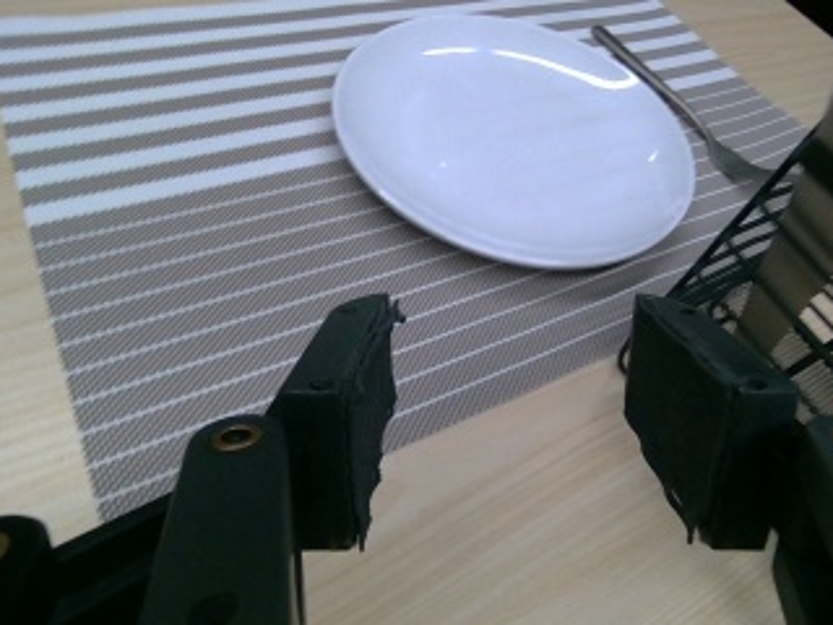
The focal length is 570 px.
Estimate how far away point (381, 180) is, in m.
0.268
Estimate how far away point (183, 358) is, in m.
0.218
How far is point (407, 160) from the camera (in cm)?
29.3
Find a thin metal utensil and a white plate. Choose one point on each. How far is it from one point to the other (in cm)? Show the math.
Thin metal utensil: at (740, 170), depth ≈ 34.8 cm
White plate: at (508, 136), depth ≈ 31.9 cm
Gap across the image ≈ 14.6 cm
Depth gap = 34.8 − 31.9 = 2.9 cm
Distance = √(gap across the image² + depth gap²) = √(14.6² + 2.9²) = 14.9 cm
